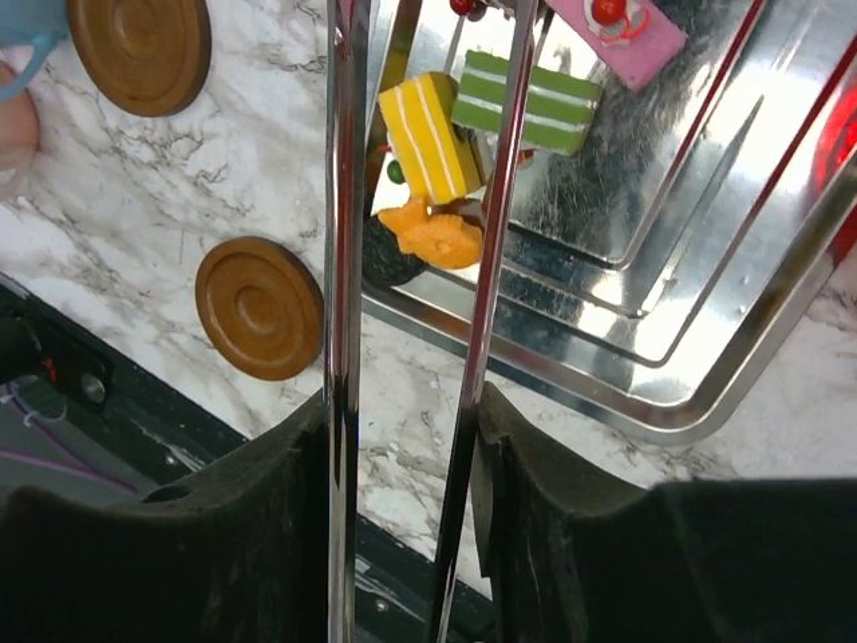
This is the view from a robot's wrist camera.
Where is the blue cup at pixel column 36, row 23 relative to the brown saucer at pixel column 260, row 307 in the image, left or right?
left
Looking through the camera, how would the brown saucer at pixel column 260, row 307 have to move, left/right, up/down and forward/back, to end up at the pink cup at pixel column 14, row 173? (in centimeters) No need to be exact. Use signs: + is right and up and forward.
[-21, 11, 3]
